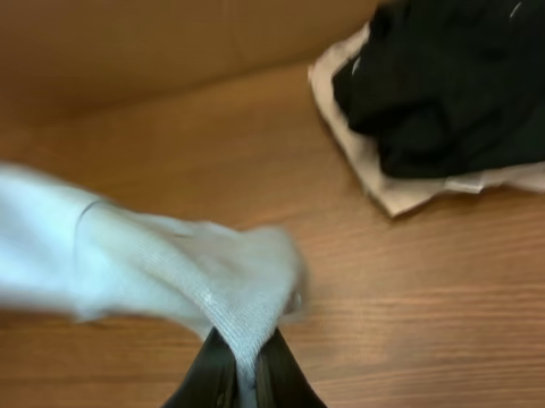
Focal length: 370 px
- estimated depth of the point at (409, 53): 0.360m
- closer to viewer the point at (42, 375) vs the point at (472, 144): the point at (472, 144)
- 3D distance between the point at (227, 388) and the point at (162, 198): 0.515m
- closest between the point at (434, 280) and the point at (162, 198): the point at (434, 280)
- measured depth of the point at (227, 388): 0.060m
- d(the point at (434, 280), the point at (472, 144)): 0.159m
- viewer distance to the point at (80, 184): 0.592m
